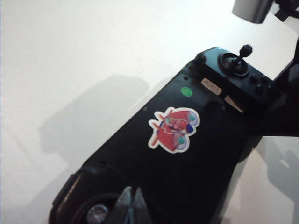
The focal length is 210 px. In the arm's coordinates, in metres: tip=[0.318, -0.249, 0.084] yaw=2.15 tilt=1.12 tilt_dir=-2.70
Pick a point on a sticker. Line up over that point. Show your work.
Sticker: pixel (174, 129)
Where the gripper would land: (115, 215)
Offset right in the picture ≈ 0.031 m
Offset up in the picture ≈ 0.054 m
Picture right, in the arm's axes = (cos(yaw), sin(yaw)) = (cos(2.15), sin(2.15)) = (-0.547, 0.837)
Picture up, in the arm's axes = (-sin(yaw), cos(yaw)) = (-0.837, -0.547)
Move = offset right × picture right + offset up × picture up = 0.031 × (-0.547, 0.837) + 0.054 × (-0.837, -0.547) = (-0.062, -0.004) m
Target = tip + move = (0.318, -0.249) + (-0.062, -0.004) = (0.256, -0.253) m
Distance to move = √((-0.062)² + (-0.004)²) = 0.062 m
Already lined up (within 0.02 m)? 0.062 ≥ 0.02, so no
